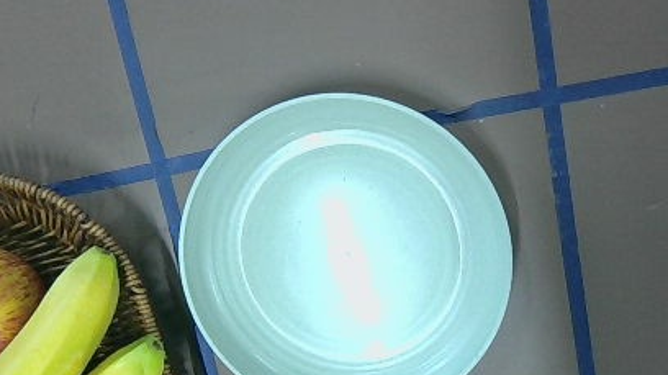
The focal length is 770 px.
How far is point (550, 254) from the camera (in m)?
0.46
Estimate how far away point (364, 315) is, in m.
0.47
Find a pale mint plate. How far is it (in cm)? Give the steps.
Position in the image: (344, 239)
Opposite edges: (179, 256), (511, 256)
Apparent size = 511 - 179 = 332 px
Actual size ~ 19.6 cm
Distance = focal length * actual size / apparent size = 770 * 19.6 / 332 = 45.5 cm
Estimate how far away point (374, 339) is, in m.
0.47
